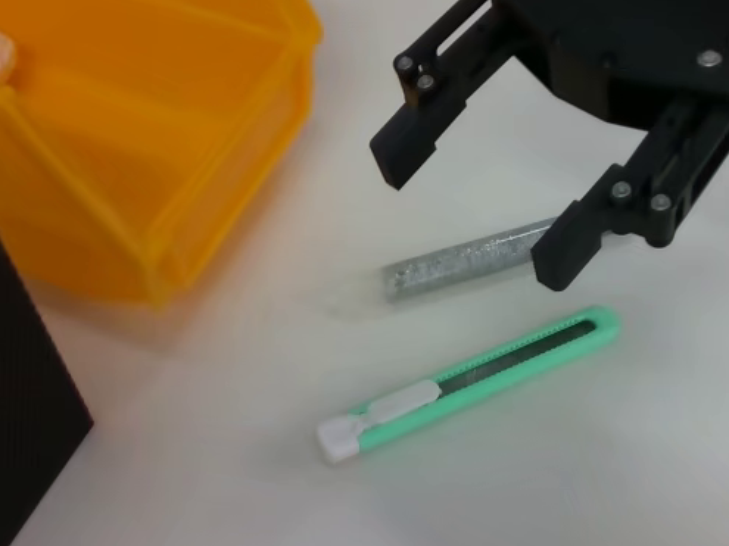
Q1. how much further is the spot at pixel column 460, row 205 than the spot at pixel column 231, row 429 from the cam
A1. ~7.0 cm

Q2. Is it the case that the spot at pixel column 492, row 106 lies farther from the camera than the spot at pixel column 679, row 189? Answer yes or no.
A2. yes

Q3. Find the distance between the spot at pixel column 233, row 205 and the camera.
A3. ~35.4 cm

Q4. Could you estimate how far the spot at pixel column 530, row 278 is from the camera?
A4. ~37.4 cm

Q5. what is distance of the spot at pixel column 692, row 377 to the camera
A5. ~34.5 cm

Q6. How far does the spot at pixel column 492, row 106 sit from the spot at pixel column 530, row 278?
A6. ~10.6 cm

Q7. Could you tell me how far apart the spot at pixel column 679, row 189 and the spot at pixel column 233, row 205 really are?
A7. ~18.6 cm

